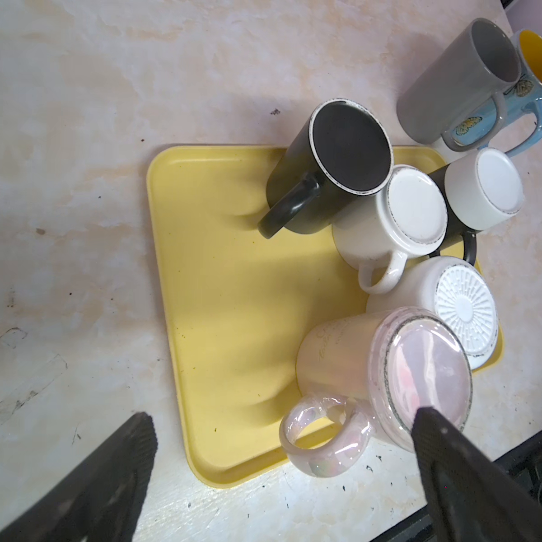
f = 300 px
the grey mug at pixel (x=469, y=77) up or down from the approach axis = up
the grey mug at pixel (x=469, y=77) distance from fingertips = 39cm
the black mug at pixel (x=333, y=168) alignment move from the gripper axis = 4cm to the right / 4cm up
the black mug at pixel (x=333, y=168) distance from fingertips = 18cm
